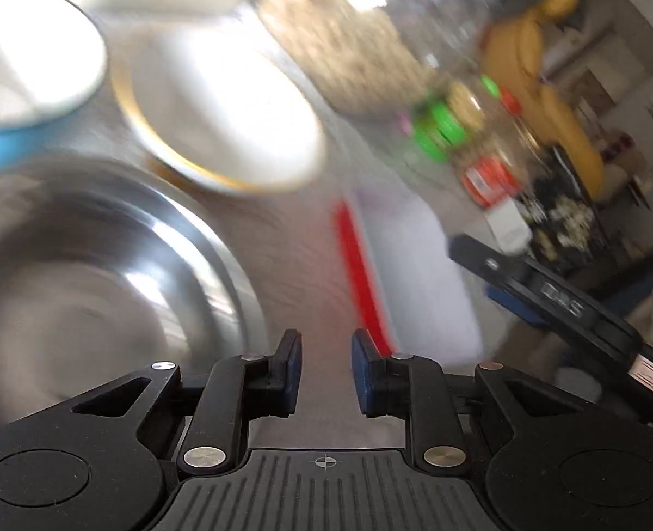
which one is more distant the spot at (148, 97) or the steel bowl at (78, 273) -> The spot at (148, 97).
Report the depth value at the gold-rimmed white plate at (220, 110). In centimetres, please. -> 30.8 cm.
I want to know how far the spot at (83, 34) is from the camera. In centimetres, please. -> 18.2 cm.
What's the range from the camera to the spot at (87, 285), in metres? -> 0.198 m.
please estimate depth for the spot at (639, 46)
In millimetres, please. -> 3139 mm.
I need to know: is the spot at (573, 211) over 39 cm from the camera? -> Yes.
